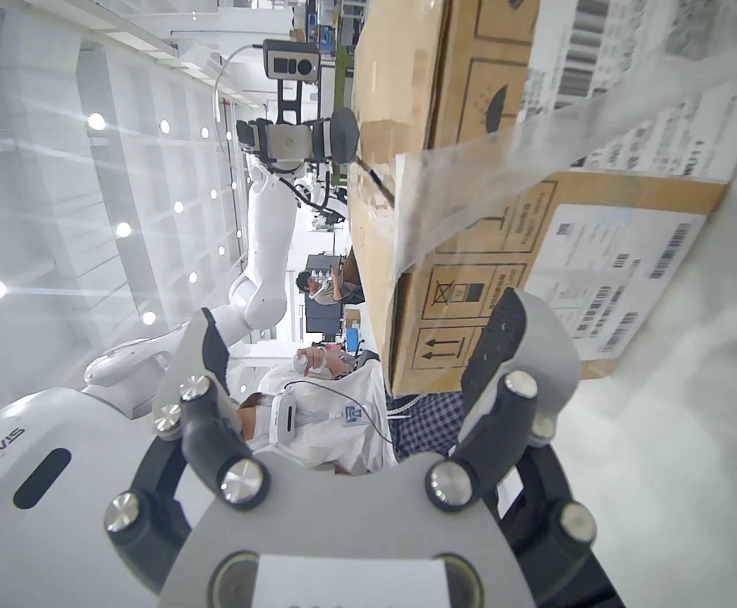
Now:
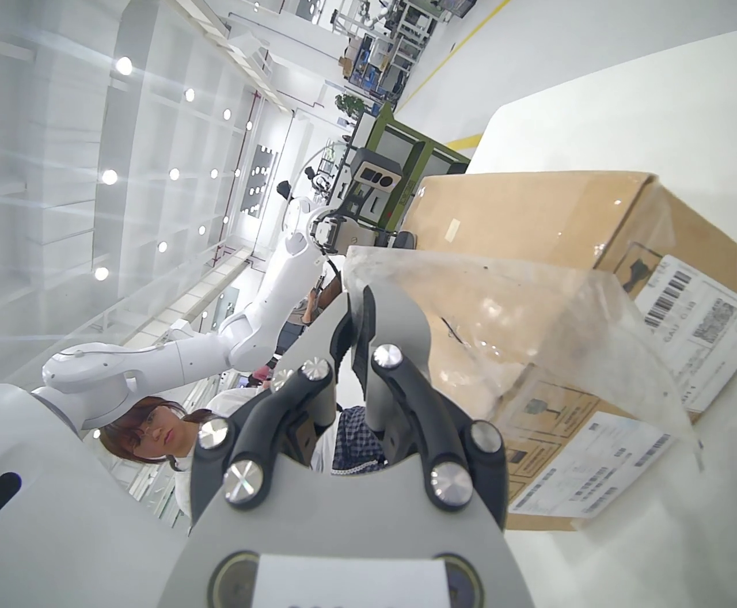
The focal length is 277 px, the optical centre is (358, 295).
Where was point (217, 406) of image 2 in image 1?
[266, 386]
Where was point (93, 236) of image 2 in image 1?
[130, 287]
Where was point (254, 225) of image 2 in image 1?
hidden
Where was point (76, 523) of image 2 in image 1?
[127, 482]
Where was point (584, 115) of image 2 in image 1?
out of view
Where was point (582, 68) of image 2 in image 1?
out of view
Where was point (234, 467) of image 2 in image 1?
on the gripper
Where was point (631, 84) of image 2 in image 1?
out of view
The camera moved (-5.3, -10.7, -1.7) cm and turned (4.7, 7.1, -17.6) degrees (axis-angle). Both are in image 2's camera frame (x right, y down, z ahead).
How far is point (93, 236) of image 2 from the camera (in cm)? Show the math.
In image 1: (130, 287)
Lens distortion: too large to triangulate
Estimated depth ≈ 383.8 cm
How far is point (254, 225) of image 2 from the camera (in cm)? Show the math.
In image 1: hidden, so can't triangulate
Estimated depth ≈ 651.4 cm
